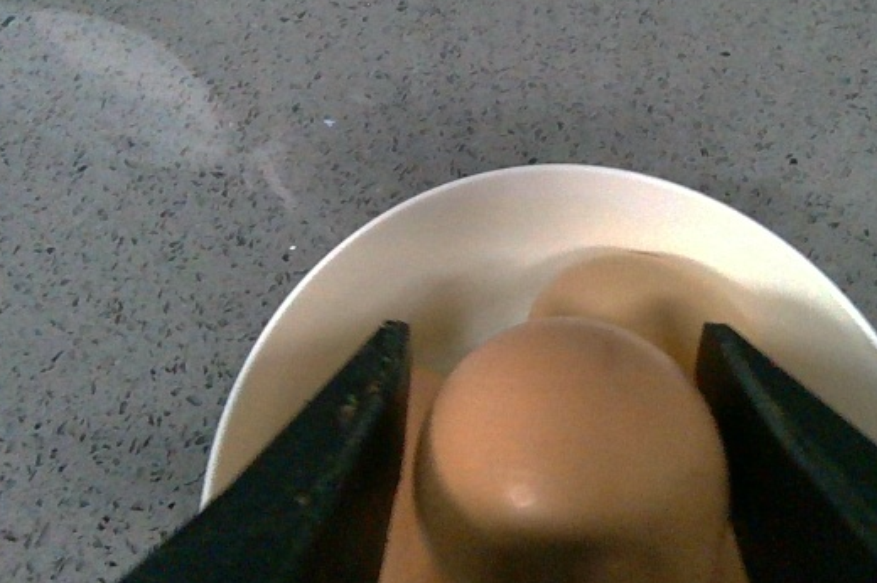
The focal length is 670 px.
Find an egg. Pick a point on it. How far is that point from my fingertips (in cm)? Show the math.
Where the fingertips would meet: at (541, 343), depth ≈ 10.0 cm
Egg: at (572, 465), depth ≈ 7.3 cm
Forward = object depth − fingertip depth = 7.3 − 10.0 = -2.7 cm
Right of the fingertips ≈ 0.1 cm
Down from the fingertips ≈ 0.7 cm
Total distance = √(forward² + right² + down²) = √((-2.7)² + 0.1² + 0.7²) = 2.8 cm
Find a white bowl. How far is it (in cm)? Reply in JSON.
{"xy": [456, 263], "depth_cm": 14.0}
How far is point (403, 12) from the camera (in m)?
0.228
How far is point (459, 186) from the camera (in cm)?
13.1
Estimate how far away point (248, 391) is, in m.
0.117
